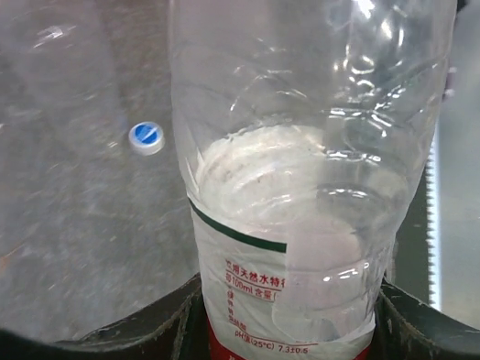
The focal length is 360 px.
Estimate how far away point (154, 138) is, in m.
0.365
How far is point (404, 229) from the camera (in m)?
0.420
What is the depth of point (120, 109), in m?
0.381
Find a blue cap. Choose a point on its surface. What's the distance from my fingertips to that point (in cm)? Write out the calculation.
Where the fingertips would meet: pixel (289, 268), depth ≈ 14.9 cm
Blue cap: pixel (145, 137), depth ≈ 36.3 cm
Forward = object depth - fingertip depth = 36.3 - 14.9 = 21.4 cm
Right of the fingertips ≈ -14.9 cm
Down from the fingertips ≈ -10.4 cm
Total distance = sqrt(forward^2 + right^2 + down^2) = sqrt(21.4^2 + (-14.9)^2 + (-10.4)^2) = 28.1 cm
